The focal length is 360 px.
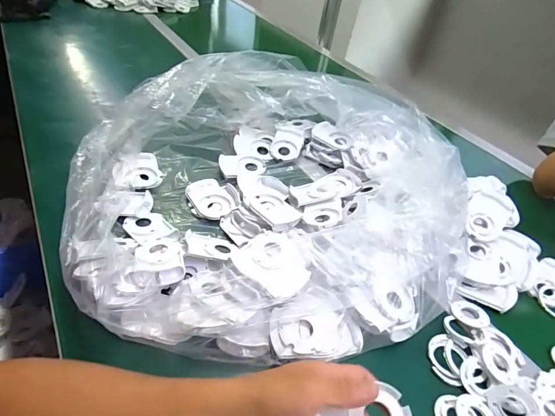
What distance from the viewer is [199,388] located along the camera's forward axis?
31.0 cm

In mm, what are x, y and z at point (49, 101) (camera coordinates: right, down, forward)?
(-516, -241, 776)

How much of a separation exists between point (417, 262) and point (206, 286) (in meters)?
0.259

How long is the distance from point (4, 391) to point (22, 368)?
21 millimetres

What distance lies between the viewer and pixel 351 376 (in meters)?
0.332

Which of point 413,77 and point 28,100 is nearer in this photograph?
point 28,100

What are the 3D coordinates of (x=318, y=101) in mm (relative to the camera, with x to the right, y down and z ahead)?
(78, -208, 704)

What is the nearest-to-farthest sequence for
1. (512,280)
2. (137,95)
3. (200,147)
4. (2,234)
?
1. (512,280)
2. (137,95)
3. (200,147)
4. (2,234)

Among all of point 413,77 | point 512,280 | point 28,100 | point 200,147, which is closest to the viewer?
point 512,280

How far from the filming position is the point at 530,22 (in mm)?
1644

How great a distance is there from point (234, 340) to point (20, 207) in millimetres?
1195

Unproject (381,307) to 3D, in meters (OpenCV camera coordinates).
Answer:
(0.121, 0.117, 0.429)

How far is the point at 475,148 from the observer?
2.834ft

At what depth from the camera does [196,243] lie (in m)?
0.484

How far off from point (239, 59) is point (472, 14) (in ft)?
4.947

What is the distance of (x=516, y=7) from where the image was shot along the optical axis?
1616 millimetres

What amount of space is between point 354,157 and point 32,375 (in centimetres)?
58.2

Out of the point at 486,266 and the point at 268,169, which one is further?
the point at 268,169

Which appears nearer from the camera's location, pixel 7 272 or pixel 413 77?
pixel 7 272

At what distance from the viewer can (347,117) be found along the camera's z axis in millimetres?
700

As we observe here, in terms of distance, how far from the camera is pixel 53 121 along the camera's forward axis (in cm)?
72.0

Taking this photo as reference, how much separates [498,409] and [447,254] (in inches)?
6.97

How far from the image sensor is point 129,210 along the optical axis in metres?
0.526
